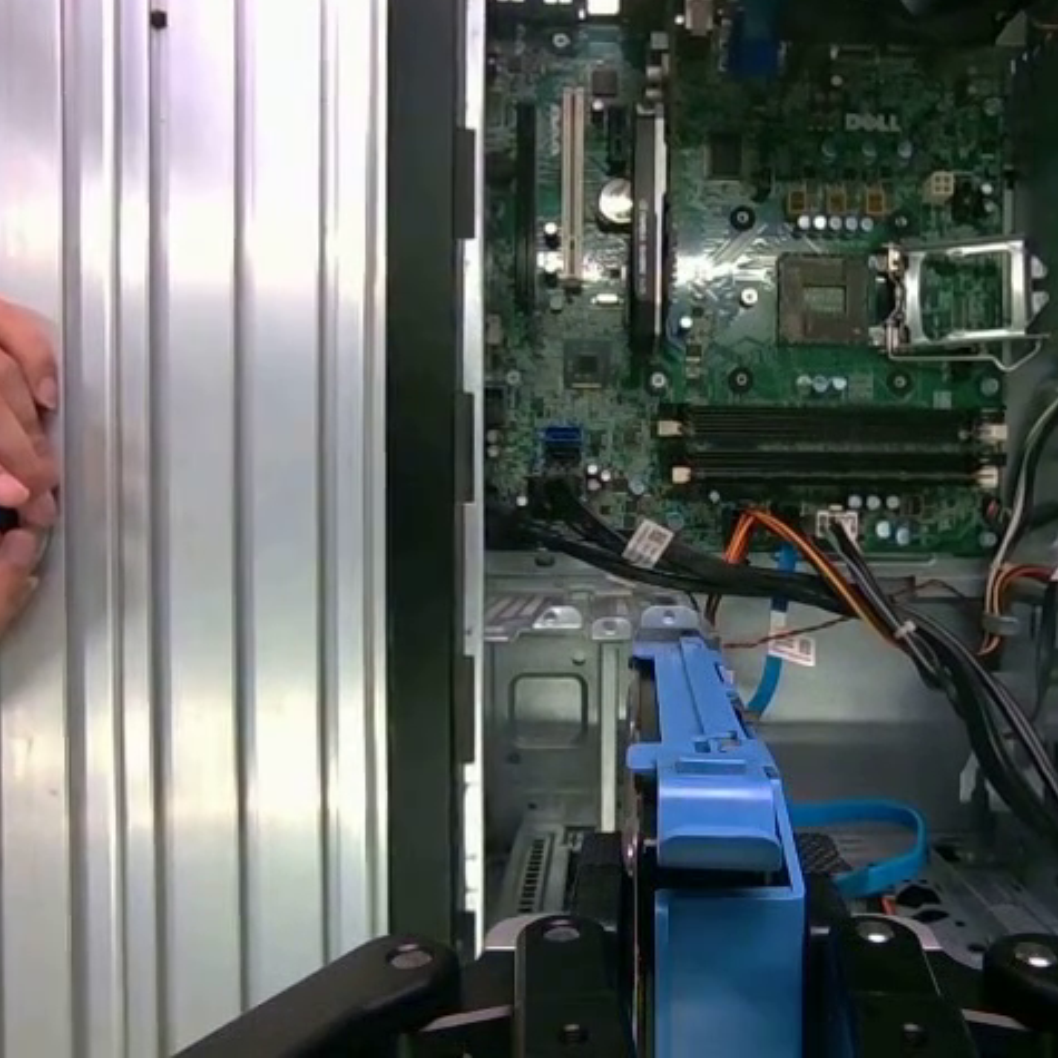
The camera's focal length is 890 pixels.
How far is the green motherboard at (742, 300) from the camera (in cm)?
41.7
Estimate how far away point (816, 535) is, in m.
0.393
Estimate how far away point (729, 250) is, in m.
0.411
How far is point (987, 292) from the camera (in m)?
0.415
